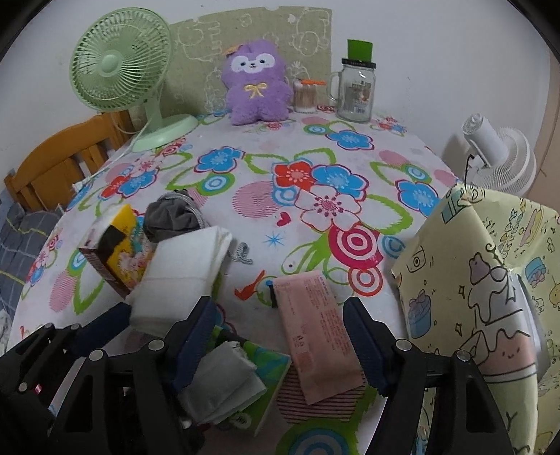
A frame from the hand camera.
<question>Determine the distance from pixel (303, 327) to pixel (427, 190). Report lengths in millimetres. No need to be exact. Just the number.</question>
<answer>248</answer>
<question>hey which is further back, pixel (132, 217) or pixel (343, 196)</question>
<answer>pixel (343, 196)</answer>
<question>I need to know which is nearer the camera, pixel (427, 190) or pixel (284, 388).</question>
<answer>pixel (284, 388)</answer>
